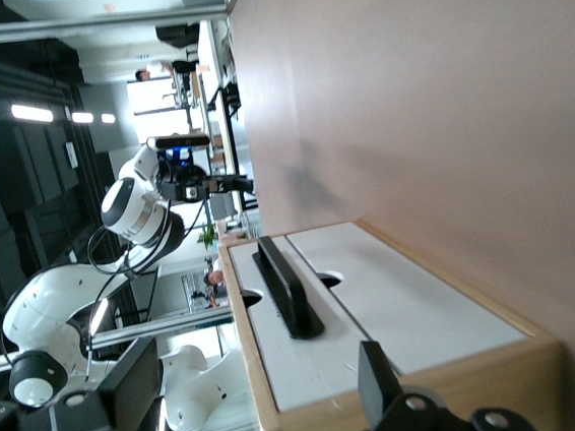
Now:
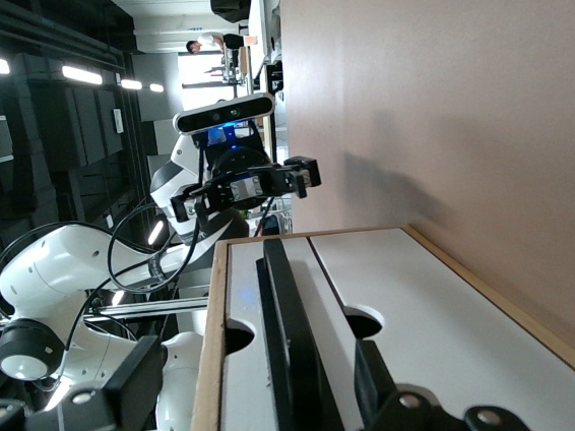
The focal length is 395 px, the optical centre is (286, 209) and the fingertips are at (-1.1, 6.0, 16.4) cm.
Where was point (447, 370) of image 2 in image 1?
[380, 296]
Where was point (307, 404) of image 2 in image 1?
[302, 316]
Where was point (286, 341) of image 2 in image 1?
[287, 284]
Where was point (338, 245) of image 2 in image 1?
[309, 238]
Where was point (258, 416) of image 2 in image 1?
[276, 329]
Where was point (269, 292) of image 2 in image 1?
[269, 268]
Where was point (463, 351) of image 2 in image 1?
[390, 286]
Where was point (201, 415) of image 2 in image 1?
[243, 333]
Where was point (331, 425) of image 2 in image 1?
[316, 324]
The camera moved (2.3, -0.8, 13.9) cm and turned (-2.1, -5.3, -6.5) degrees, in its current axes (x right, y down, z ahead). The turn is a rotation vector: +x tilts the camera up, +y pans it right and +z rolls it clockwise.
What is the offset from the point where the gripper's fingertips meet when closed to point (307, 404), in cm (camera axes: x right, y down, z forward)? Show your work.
Match in image 1: (302, 316)
Lens distortion: small
Without the rotation = (302, 316) rotated by (2.1, 5.3, 6.5) degrees = (327, 304)
Shift in y = 304 - 404 = -100 px
Pixels from centre = 304 - 209 = 95 px
Depth = (focal length * move down - pixels from centre * move ahead) / shift = (395 * (-0.8) - 95 * 13.9) / (-100) = (-316 - 1320.5) / (-100) = -1636.5 / (-100) = 16.4 cm
Right of the camera = (x - centre x) * depth / focal length = (307 - 286) * 16.4 / 395 = 0.9 cm
Down from the camera = (y - centre y) * depth / focal length = (404 - 209) * 16.4 / 395 = 8.1 cm
From the fingertips = (right, down, depth) - fingertips = (0.9, 8.1, 16.4) - (-1.1, 6.0, 16.4) = (2.0, 2.1, 0.0) cm
Between the fingers? no
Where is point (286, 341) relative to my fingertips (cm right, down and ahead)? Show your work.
Match in image 1: (287, 284)
Lens distortion: small
Without the rotation = (287, 284) rotated by (2.1, 5.3, 6.5) degrees = (316, 271)
Shift in y = 271 - 341 = -70 px
Pixels from centre = 271 - 209 = 62 px
Depth = (focal length * move down - pixels from centre * move ahead) / shift = (395 * (-0.8) - 62 * 13.9) / (-70) = (-316 - 861.8) / (-70) = -1177.8 / (-70) = 16.8 cm
Right of the camera = (x - centre x) * depth / focal length = (286 - 286) * 16.8 / 395 = 0.0 cm
Down from the camera = (y - centre y) * depth / focal length = (341 - 209) * 16.8 / 395 = 5.6 cm
From the fingertips = (right, down, depth) - fingertips = (0.0, 5.6, 16.8) - (-1.1, 6.0, 16.4) = (1.1, -0.4, 0.4) cm
Between the fingers? maybe
